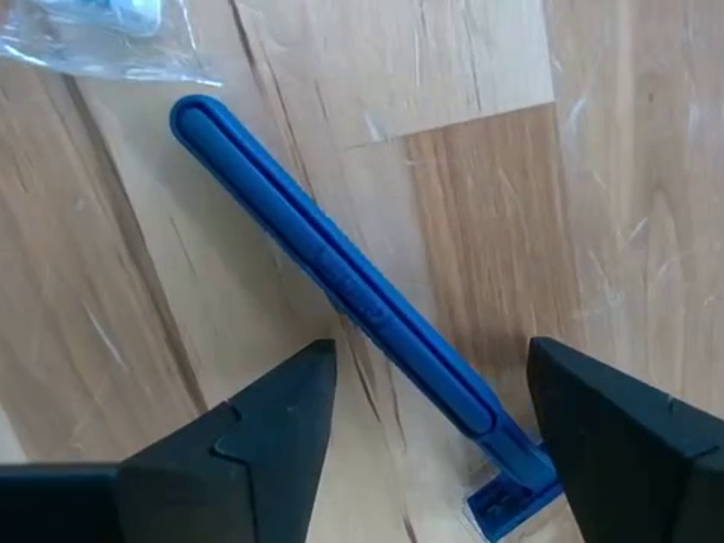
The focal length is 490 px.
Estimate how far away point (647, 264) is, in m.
0.098
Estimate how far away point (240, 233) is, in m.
0.093
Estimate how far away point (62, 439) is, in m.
0.101
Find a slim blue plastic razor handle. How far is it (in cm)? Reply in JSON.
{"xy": [210, 130], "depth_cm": 8.3}
